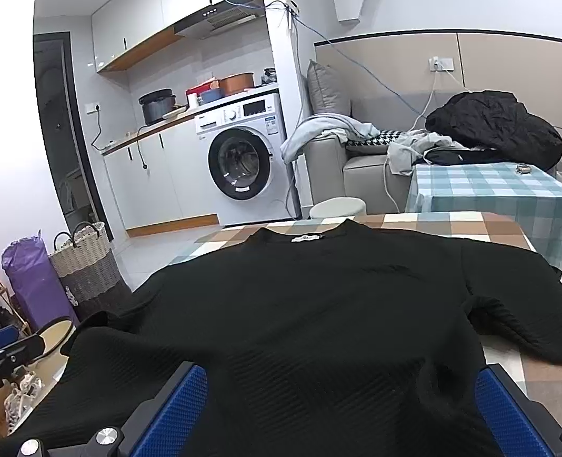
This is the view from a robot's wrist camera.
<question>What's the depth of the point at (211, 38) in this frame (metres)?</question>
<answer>2.64 m.</answer>
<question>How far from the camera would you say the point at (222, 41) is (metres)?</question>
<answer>2.62 m.</answer>
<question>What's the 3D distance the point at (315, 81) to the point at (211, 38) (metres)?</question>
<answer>1.42 m.</answer>
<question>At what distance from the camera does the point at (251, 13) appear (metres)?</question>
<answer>2.30 m.</answer>
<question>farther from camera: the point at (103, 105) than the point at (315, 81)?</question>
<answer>Yes.</answer>
